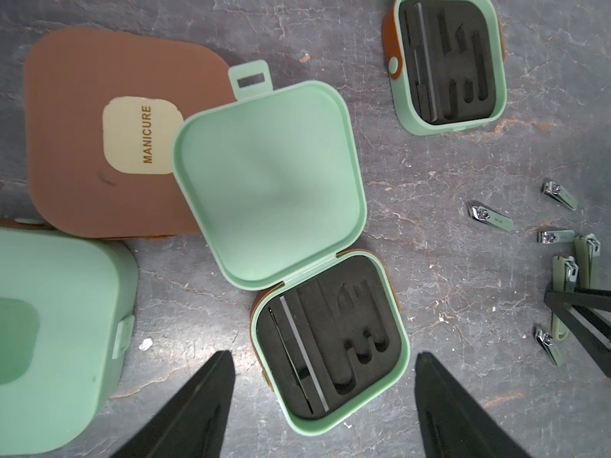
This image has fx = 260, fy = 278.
Report the depth value at the spot at (191, 143). Round it. Spell it out.
Five inches
Which one's further back, the spot at (548, 44) or the brown case at (82, 91)?
The spot at (548, 44)
For this image, determine the depth of the closed green case at (54, 278). Round it. Spell it out.
Six inches
What's the z-distance of the spot at (259, 268) from the camera? Round it. Spell it out.
Seven inches
